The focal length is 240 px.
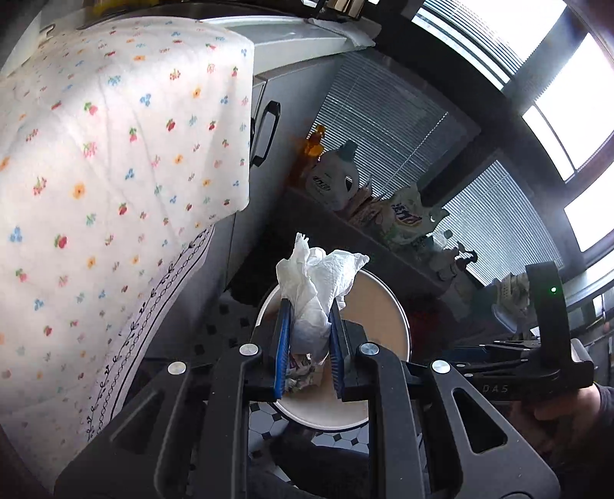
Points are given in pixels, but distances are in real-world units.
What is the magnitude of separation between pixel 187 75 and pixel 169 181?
0.241 feet

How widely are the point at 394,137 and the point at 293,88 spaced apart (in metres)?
0.470

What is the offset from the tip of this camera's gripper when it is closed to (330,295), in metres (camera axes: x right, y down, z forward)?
(0.012, -0.011, -0.019)

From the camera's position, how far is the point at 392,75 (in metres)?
0.497

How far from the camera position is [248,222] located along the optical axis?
58.8 cm

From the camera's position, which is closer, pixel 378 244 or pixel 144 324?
pixel 144 324

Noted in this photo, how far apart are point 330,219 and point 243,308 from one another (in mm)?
504

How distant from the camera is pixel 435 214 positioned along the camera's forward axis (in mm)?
688

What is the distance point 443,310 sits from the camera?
3.032 ft

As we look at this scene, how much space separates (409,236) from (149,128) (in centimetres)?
79.7

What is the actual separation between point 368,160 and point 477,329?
0.888 m

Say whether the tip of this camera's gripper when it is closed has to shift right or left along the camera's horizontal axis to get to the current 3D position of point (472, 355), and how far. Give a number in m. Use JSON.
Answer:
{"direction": "right", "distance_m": 0.187}

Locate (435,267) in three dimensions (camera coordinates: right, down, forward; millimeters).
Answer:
(522, 89, 849)

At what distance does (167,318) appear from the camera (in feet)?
1.173

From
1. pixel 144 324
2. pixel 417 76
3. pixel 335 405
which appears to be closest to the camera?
pixel 144 324

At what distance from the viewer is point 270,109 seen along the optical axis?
27.3 centimetres

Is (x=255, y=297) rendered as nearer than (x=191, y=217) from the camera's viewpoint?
No

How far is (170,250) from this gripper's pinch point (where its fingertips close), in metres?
0.139

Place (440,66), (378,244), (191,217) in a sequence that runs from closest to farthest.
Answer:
(191,217), (440,66), (378,244)

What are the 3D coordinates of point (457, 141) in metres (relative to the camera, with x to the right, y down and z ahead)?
(0.454, -0.314, 0.551)

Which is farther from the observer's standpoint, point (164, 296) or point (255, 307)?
point (255, 307)

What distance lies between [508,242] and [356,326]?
100.1 cm

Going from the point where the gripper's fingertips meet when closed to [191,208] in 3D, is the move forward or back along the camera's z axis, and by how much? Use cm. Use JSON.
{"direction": "forward", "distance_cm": 5.8}

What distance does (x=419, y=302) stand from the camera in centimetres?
97.9

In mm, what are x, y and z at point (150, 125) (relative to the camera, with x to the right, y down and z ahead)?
(-82, -63, 92)

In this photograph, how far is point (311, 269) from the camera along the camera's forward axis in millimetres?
120

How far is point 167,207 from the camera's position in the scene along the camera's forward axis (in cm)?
15.3
